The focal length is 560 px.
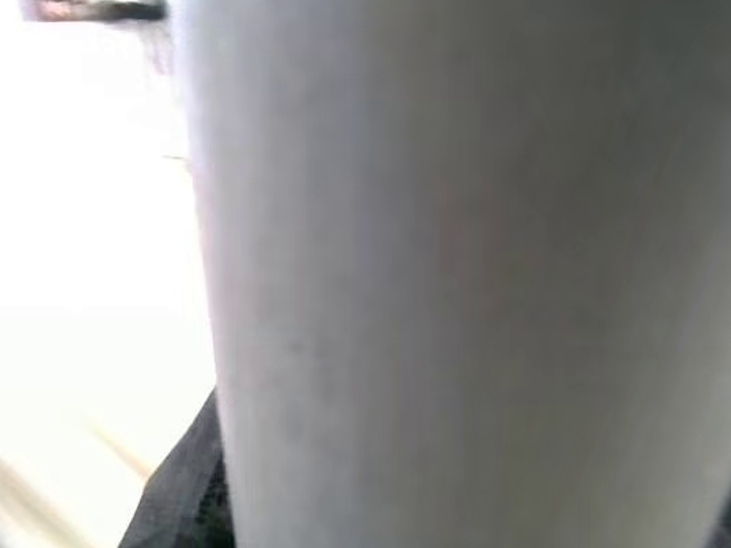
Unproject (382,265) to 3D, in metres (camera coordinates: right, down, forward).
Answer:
(0.001, -0.001, 0.044)

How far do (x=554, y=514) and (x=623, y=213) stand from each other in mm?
28

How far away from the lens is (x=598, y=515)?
0.052 m

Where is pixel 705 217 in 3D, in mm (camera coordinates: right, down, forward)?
(26, -4, 43)

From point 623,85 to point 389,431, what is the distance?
0.032 m

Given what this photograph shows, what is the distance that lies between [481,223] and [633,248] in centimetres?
1.2

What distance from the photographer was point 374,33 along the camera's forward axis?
40 mm

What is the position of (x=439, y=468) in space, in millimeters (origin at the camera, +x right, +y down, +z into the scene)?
(7, 17, 50)

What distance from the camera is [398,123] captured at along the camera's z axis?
0.134 feet

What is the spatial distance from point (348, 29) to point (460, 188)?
0.014 m

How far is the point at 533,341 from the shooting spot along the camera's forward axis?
0.045 m

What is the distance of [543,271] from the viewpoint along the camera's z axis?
0.140 ft

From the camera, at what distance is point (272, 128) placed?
45 mm

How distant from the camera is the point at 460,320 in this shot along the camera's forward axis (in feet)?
0.145

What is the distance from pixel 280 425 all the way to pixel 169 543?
0.058 ft

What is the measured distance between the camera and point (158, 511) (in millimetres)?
59

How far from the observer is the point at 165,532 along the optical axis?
57 mm

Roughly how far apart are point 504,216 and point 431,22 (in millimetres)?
14
